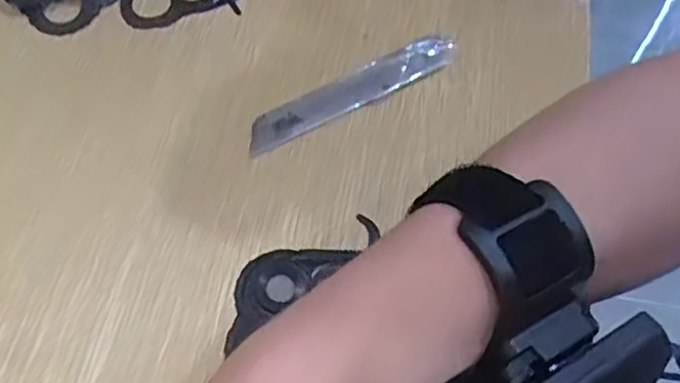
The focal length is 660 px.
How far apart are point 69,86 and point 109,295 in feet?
0.347

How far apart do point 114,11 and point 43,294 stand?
5.78 inches

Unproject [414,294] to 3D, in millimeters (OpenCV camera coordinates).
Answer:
(21, 29, 188)

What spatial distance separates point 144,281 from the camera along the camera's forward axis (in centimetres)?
25.9

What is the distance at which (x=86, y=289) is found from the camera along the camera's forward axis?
0.844 feet

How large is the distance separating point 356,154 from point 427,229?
96 mm

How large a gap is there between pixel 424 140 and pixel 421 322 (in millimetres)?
123

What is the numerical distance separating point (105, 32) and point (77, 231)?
0.109 metres

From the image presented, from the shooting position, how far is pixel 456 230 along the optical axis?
19.7cm

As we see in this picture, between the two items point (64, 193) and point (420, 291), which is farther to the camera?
point (64, 193)

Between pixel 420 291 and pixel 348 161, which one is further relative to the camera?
pixel 348 161

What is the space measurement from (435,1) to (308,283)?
16.3 centimetres

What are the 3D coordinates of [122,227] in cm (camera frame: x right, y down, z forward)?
(-8.8, 1.5, 26.9)

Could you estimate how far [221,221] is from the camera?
0.893 ft

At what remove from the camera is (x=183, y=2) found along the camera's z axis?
0.331 metres

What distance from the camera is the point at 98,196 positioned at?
0.902ft

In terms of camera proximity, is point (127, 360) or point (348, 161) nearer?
point (127, 360)

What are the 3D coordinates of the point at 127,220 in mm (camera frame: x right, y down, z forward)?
(-86, 12, 270)

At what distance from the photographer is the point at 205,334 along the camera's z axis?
0.815ft

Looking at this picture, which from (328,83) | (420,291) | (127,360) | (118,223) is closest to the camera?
(420,291)

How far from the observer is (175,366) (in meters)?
0.241

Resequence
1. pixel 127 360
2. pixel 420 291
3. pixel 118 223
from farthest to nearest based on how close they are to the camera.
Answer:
pixel 118 223 > pixel 127 360 > pixel 420 291

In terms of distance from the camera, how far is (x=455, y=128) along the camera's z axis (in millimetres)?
297
